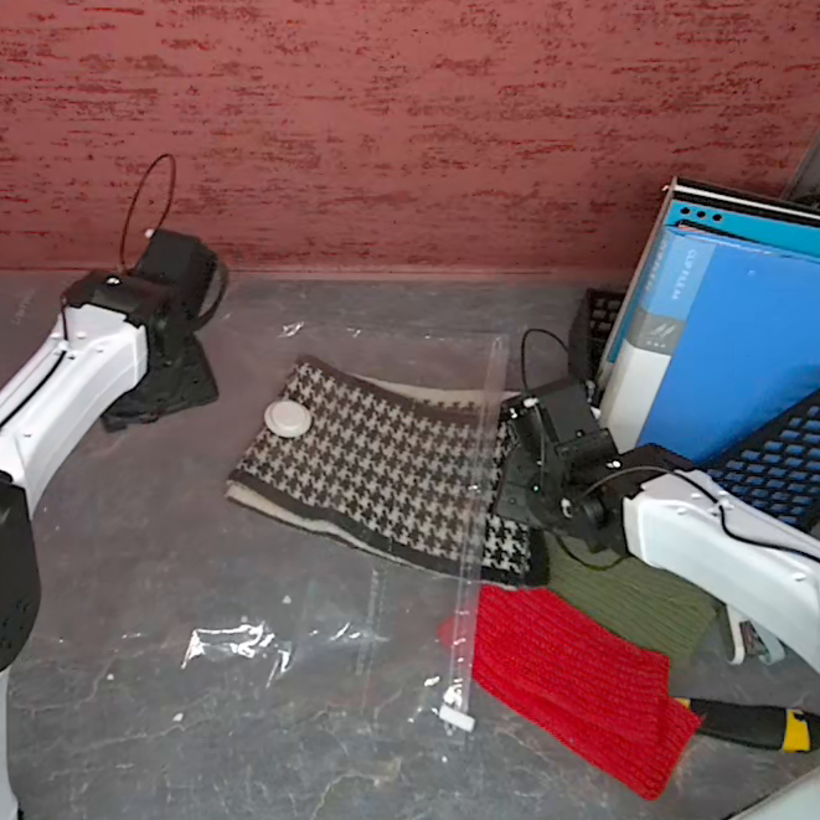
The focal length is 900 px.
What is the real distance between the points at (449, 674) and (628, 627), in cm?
19.6
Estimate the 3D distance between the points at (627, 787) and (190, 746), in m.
0.404
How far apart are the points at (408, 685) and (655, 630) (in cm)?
25.7
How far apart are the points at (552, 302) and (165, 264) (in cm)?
65.0
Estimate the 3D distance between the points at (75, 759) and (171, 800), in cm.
9.9
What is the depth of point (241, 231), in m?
1.206
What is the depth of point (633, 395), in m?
0.932
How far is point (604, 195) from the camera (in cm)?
114.8
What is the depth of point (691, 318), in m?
0.881
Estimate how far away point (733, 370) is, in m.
0.902
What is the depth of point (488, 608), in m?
0.905
